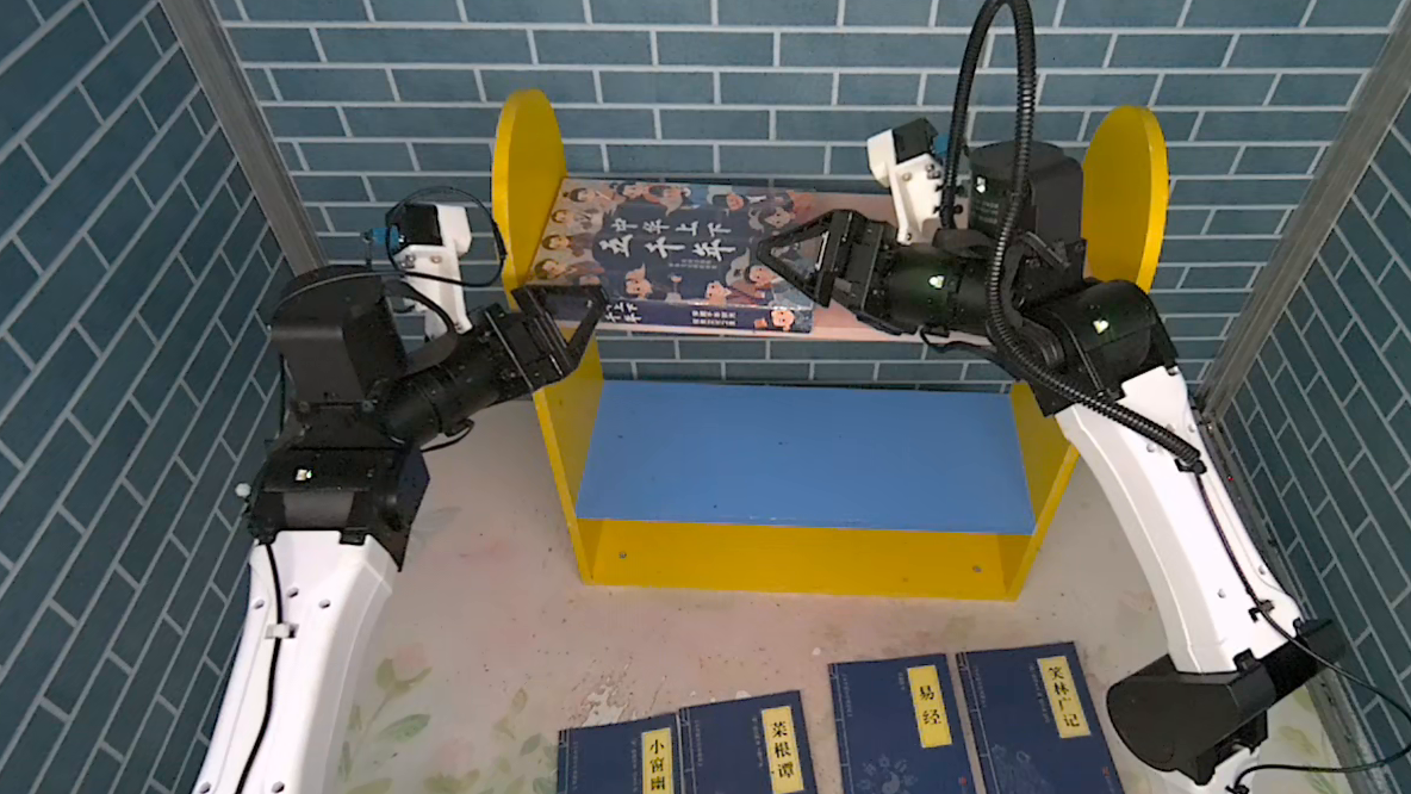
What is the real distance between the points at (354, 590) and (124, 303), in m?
0.524
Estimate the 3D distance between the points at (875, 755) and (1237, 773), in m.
0.389
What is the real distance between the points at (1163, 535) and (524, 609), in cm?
73.6
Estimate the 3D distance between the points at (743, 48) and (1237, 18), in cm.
50.1
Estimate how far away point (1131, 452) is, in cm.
51.8
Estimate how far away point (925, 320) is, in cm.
62.6
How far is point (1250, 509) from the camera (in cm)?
119.5
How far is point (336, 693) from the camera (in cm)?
46.6
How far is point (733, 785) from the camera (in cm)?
87.7
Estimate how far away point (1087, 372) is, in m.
0.517
